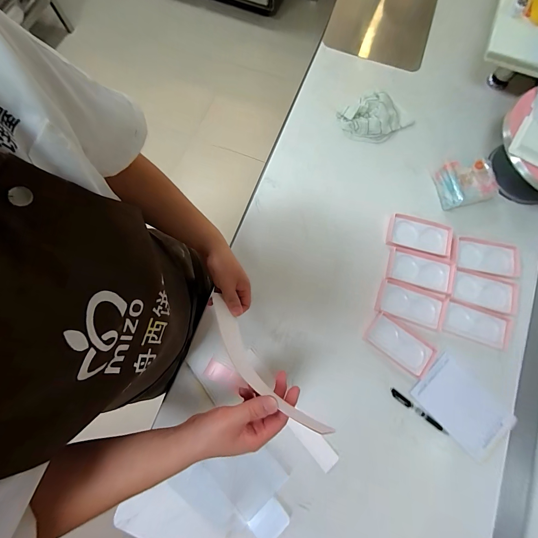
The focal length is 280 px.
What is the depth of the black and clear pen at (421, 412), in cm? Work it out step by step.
Edges: (390, 392), (445, 431)
Physical size parallel to the image plane ≈ 14.6 cm
Apparent size = sqrt((445 - 390)^2 + (431 - 392)^2) = 67 px
Distance from the camera = focal length * physical size / apparent size = 280 * 14.6 / 67 = 61.0 cm
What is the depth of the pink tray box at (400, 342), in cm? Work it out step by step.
Edges: (370, 323), (429, 366)
Physical size parallel to the image plane ≈ 16.3 cm
Apparent size = sqrt((429 - 370)^2 + (366 - 323)^2) = 73 px
Distance from the camera = focal length * physical size / apparent size = 280 * 16.3 / 73 = 62.5 cm
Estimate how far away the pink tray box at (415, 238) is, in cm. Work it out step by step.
Edges: (387, 228), (452, 242)
Physical size parallel to the image plane ≈ 16.2 cm
Apparent size = sqrt((452 - 387)^2 + (242 - 228)^2) = 66 px
Distance from the camera = focal length * physical size / apparent size = 280 * 16.2 / 66 = 68.7 cm
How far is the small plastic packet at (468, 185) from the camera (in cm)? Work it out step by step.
Edges: (436, 190), (493, 173)
Physical size parallel to the image plane ≈ 15.1 cm
Apparent size = sqrt((493 - 436)^2 + (190 - 173)^2) = 59 px
Distance from the camera = focal length * physical size / apparent size = 280 * 15.1 / 59 = 71.7 cm
